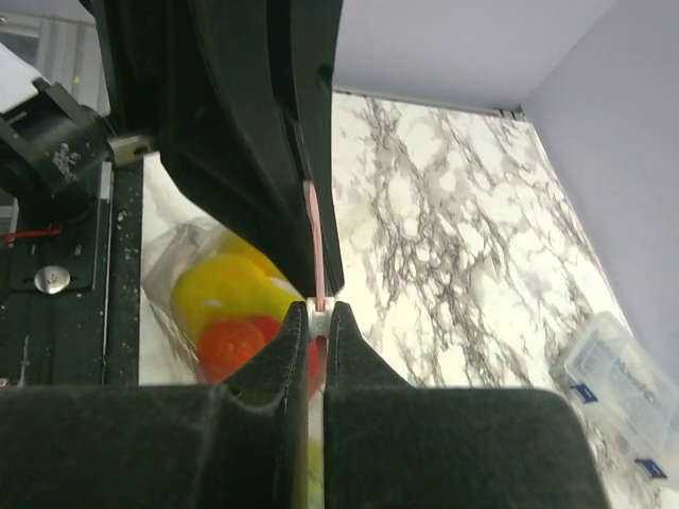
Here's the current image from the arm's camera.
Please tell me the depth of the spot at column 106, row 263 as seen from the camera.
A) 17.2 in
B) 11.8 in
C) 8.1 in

A

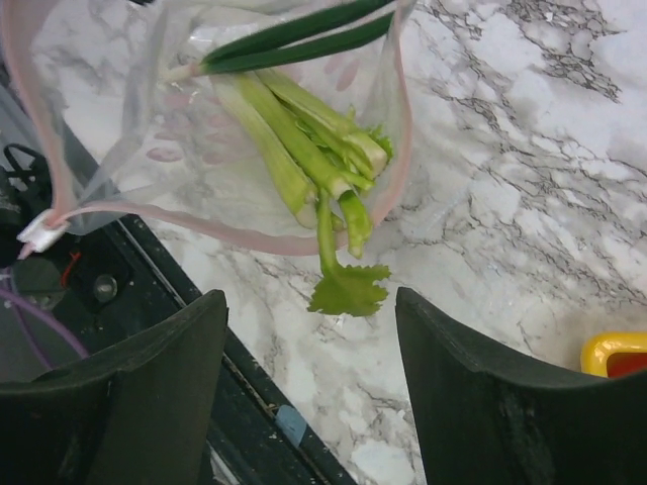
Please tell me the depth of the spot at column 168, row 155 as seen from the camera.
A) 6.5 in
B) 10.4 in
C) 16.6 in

C

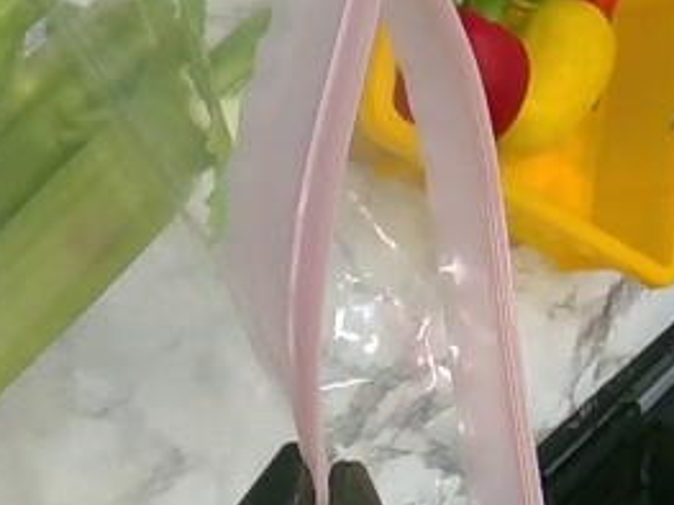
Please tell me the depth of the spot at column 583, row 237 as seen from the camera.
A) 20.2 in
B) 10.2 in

A

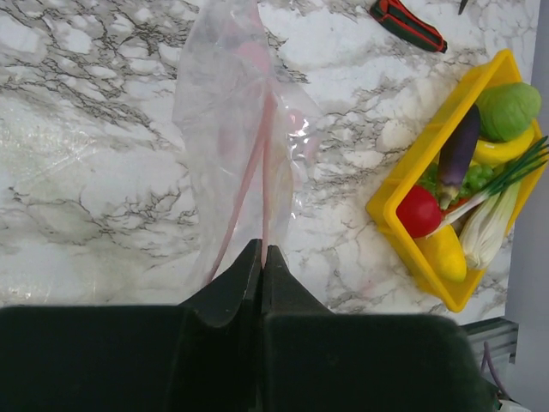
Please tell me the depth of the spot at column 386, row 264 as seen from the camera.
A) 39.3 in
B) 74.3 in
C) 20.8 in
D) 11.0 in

C

